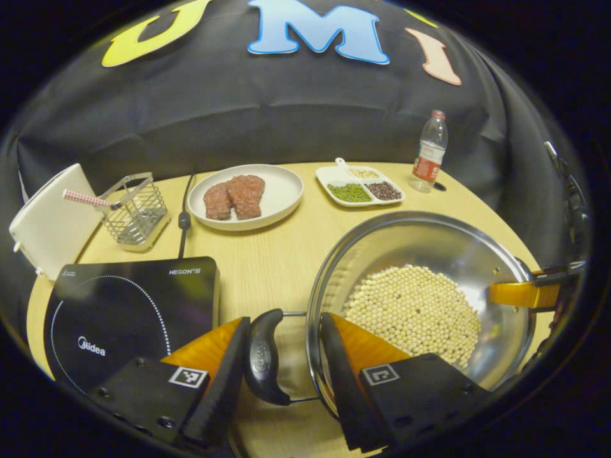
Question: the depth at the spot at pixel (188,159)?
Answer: The distance from the camera to the spot at pixel (188,159) is 44.2 centimetres.

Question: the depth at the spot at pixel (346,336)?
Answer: The distance from the camera to the spot at pixel (346,336) is 10.5 centimetres.

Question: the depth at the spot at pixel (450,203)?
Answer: The distance from the camera to the spot at pixel (450,203) is 40.8 centimetres.

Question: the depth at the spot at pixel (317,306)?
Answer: The distance from the camera to the spot at pixel (317,306) is 13.5 centimetres.

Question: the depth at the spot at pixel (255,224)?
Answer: The distance from the camera to the spot at pixel (255,224) is 28.2 centimetres.

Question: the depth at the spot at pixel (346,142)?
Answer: The distance from the camera to the spot at pixel (346,142) is 51.2 centimetres.

